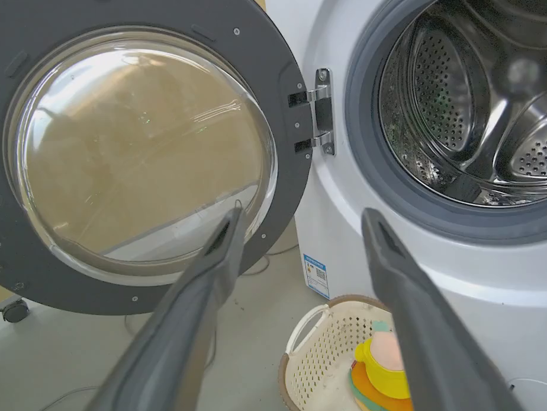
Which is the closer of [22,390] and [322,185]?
[322,185]

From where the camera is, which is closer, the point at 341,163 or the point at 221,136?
the point at 221,136

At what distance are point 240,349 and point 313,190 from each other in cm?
40.4

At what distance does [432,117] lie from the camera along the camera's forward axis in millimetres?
704

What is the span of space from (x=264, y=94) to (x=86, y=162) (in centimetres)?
23.2

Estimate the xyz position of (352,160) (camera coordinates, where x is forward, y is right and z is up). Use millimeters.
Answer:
(478, 133, 76)

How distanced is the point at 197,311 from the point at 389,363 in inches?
18.68

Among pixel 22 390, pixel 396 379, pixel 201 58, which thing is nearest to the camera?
pixel 201 58

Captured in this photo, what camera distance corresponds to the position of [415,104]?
0.731 meters

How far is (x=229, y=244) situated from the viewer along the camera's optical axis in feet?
0.304

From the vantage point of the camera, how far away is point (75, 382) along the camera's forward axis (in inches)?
25.77

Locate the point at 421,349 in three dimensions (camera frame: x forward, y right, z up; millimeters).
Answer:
(62, 33, -32)

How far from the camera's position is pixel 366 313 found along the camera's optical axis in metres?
0.539

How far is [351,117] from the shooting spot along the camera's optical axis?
437 mm

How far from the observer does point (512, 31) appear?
505mm

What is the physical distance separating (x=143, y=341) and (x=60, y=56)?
0.345 metres

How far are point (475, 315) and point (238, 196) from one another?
38.8cm

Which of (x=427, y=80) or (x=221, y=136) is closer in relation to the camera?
(x=221, y=136)

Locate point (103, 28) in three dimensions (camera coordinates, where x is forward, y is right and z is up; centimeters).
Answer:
(30.2, -17.4, 18.2)

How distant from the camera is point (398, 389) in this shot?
440 mm

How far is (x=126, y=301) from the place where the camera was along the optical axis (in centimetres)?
42.8

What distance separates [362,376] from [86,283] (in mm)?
458

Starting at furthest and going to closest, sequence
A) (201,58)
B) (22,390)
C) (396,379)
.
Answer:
(22,390), (396,379), (201,58)
